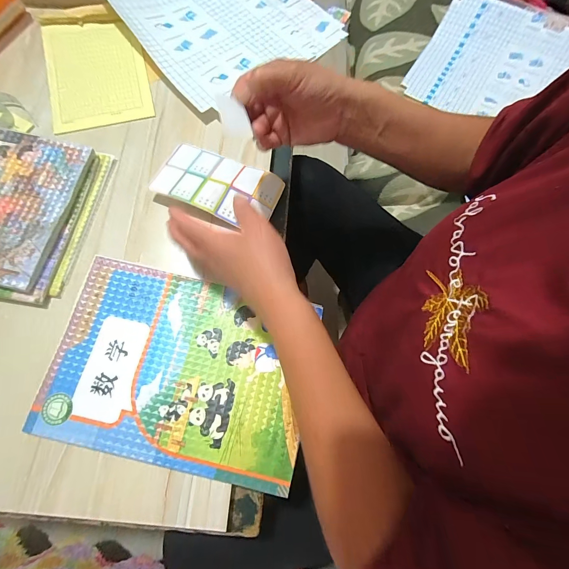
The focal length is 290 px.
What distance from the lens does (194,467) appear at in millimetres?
271

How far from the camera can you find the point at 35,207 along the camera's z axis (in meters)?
0.324

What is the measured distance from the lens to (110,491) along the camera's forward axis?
27.4 cm

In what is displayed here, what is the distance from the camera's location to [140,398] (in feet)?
0.935

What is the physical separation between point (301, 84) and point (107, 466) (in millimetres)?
401

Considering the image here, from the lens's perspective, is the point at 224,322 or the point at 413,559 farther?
the point at 224,322

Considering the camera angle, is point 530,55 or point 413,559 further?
point 530,55

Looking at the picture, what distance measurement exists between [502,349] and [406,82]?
67.3 cm

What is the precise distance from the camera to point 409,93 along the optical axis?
2.032 ft

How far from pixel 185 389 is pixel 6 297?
0.218 m

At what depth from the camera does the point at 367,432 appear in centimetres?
20.4

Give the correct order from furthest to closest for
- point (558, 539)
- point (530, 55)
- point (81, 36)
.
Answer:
point (530, 55), point (81, 36), point (558, 539)

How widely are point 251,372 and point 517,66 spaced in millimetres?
854

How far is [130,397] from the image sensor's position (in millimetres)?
285

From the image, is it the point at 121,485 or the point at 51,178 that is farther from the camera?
the point at 51,178

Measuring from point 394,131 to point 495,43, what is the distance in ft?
2.036

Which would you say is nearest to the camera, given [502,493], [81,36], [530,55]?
[502,493]

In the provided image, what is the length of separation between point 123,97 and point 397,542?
21.47 inches

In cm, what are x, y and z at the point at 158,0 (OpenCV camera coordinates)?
(-18.8, -42.2, 43.2)

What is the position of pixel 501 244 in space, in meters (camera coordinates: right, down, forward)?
(0.150, -0.027, 0.203)

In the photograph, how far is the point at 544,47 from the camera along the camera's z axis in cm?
63.0

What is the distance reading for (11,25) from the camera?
0.413 metres

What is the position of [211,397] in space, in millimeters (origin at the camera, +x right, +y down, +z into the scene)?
(-73, 113, 288)
